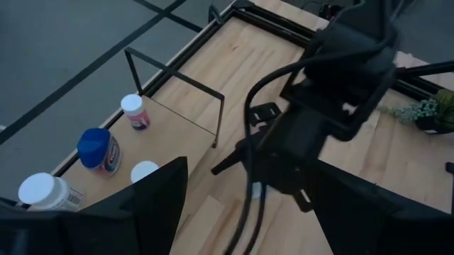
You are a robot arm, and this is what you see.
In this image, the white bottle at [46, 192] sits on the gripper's left.
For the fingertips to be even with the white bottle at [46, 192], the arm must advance 7 inches.
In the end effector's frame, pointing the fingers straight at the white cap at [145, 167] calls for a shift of 6 inches left and 5 inches down.
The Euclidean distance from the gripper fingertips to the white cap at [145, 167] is 12 inches.
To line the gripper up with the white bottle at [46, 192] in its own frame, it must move 5 inches down.
